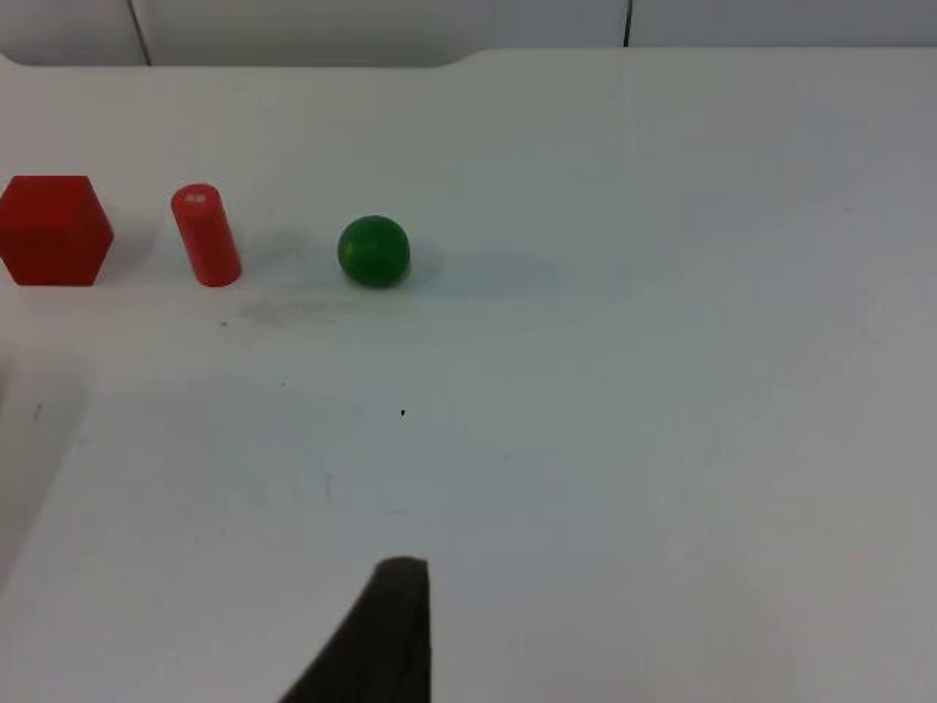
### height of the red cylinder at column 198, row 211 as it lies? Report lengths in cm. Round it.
6 cm

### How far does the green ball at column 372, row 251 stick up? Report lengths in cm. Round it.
4 cm

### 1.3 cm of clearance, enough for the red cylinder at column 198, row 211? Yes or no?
no

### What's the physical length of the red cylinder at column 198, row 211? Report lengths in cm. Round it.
6 cm

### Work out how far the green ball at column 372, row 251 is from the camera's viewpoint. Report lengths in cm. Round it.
54 cm

